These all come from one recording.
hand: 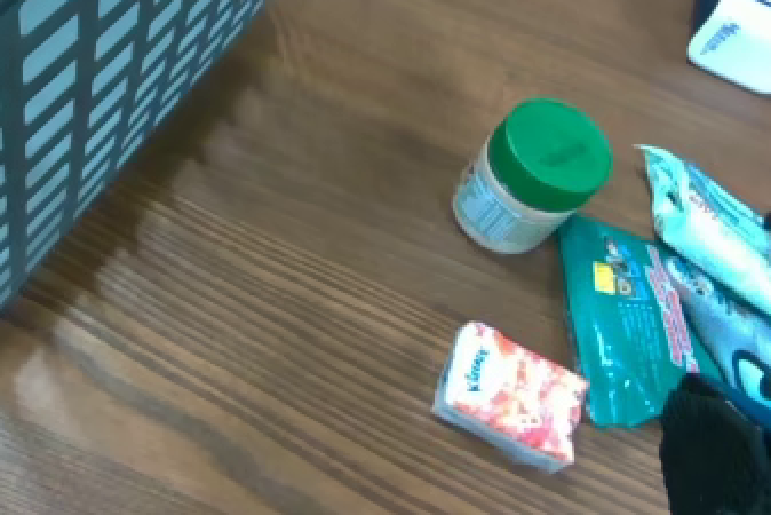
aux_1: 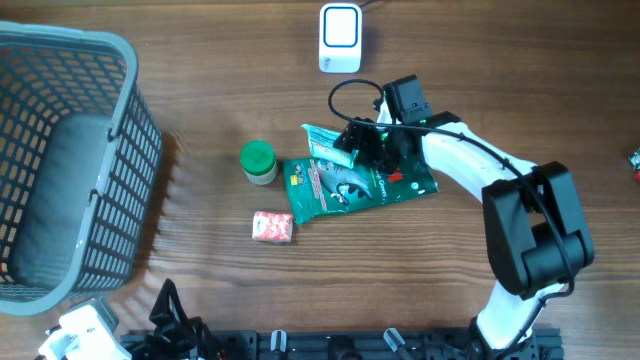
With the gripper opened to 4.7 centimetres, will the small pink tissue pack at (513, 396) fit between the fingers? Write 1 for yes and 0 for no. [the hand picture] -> 0
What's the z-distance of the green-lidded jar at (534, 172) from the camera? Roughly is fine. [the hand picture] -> 41 centimetres
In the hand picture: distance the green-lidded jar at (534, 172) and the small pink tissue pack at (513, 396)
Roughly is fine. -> 12 centimetres
